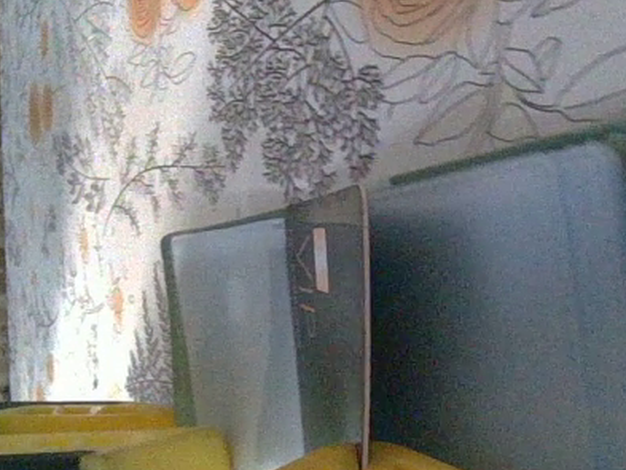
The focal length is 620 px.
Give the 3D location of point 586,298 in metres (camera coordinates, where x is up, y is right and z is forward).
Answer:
(-0.008, 0.035, 0.078)

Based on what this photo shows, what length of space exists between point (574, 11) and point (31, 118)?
0.402 m

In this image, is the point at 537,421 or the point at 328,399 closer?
the point at 537,421

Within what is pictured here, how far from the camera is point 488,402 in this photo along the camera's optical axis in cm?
9.2

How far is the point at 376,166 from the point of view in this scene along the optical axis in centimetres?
12.2

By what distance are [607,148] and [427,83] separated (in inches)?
1.63

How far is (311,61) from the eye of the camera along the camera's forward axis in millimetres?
139

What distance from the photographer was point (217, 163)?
0.602 feet

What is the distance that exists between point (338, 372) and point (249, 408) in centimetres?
4.7

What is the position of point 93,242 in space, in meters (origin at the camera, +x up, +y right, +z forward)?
(-0.004, -0.105, 0.304)

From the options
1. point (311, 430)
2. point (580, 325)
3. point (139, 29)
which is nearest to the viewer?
point (580, 325)

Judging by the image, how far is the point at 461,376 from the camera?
0.096m

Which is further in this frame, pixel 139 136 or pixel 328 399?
pixel 139 136

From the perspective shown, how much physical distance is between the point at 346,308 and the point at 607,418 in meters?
0.046

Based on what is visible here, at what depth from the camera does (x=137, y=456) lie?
139 mm

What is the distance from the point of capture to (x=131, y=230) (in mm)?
253

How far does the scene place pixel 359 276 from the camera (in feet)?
0.336
